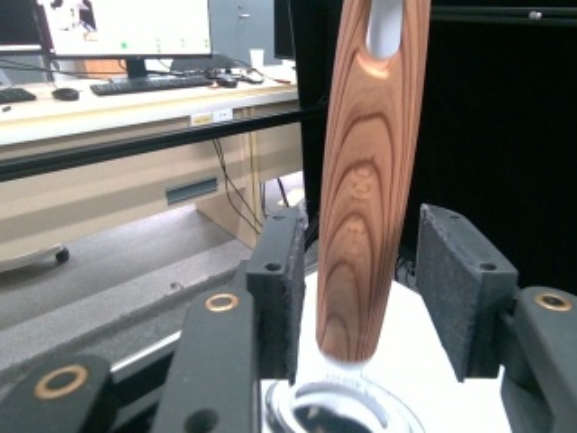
- Find a hanging wooden handle and give the pixel. If it isn't there, say "None".
= column 365, row 197
